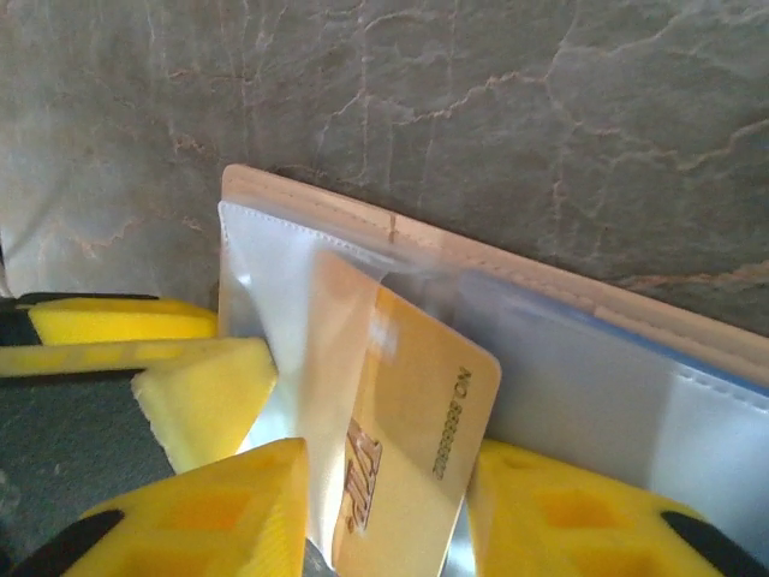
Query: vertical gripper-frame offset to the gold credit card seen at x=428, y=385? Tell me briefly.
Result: Shift 1.7 cm up to line up.
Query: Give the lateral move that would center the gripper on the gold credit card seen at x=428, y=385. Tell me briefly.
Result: It's 0.7 cm right.
